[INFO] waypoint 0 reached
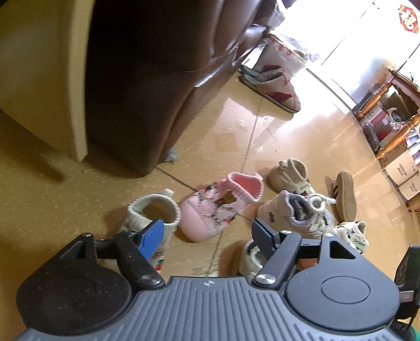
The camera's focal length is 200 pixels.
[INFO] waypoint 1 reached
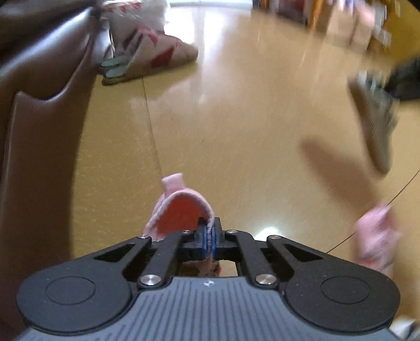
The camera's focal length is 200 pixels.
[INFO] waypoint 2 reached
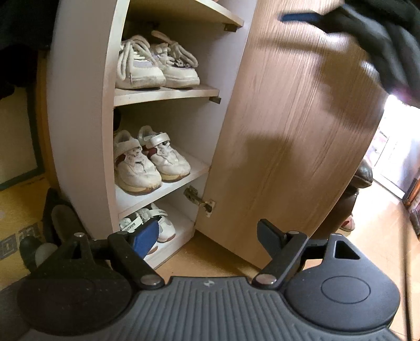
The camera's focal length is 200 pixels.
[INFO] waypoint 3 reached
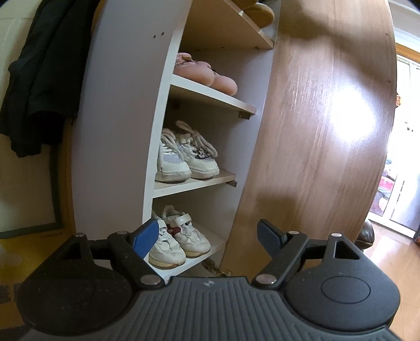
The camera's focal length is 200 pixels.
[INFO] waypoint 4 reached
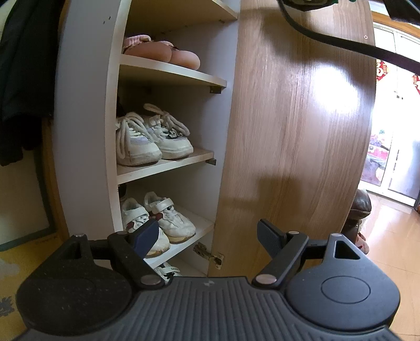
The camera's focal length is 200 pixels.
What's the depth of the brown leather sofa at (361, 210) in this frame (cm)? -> 32.1 centimetres.
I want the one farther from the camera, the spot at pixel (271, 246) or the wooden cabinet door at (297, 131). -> The wooden cabinet door at (297, 131) is more distant.
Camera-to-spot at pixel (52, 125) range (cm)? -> It's about 44.3 centimetres away.
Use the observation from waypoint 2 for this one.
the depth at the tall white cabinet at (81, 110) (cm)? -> 23.0 centimetres.
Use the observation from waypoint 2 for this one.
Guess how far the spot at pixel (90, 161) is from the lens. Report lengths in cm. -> The depth is 26.1 centimetres.
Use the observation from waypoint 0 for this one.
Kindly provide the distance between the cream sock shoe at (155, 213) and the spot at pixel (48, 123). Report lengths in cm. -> About 15.9 centimetres, straight-line.
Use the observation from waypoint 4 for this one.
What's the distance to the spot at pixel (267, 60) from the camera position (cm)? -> 33.4 centimetres.
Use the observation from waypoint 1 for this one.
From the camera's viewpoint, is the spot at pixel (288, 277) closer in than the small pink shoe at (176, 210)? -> yep
